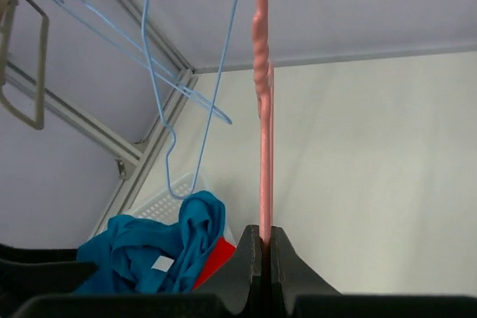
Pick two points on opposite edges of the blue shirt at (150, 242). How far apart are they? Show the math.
Physical size ≈ 18.6 cm
Edge pixels: (84, 242), (217, 242)
Size in pixels = 217 - 84 = 133 px
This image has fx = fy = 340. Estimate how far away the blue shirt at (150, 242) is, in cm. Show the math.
Distance from the camera = focal length * physical size / size in pixels = 340 * 18.6 / 133 = 47.5 cm
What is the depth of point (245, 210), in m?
0.676
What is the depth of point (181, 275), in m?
0.498
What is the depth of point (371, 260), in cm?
51.9
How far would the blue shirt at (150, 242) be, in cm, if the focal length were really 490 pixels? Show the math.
Distance from the camera = focal length * physical size / size in pixels = 490 * 18.6 / 133 = 68.5 cm
